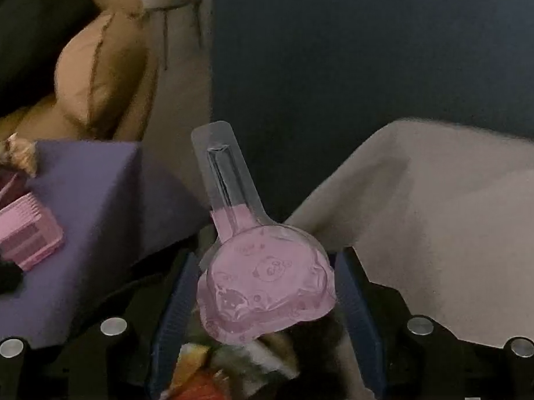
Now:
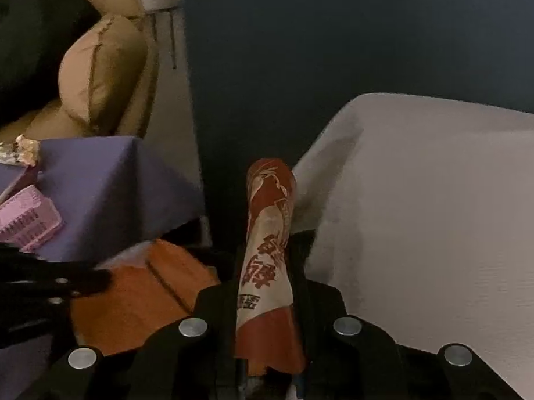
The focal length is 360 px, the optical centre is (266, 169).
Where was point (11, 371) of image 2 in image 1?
out of view
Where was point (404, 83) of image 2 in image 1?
[437, 110]
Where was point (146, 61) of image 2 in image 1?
[147, 63]
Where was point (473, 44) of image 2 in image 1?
[508, 76]
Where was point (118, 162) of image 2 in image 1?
[122, 171]
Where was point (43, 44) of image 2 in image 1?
[41, 37]
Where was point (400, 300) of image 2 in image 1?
hidden
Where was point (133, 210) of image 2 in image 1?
[135, 222]
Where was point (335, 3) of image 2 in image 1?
[378, 21]
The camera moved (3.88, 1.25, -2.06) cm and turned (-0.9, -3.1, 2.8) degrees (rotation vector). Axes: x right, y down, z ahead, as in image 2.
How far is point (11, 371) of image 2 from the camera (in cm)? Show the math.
In image 1: out of view, so can't triangulate
Depth ≈ 19.0 cm
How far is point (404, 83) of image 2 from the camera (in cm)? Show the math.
In image 1: (437, 110)
Lens distortion: too large to triangulate
Depth ≈ 29.5 cm
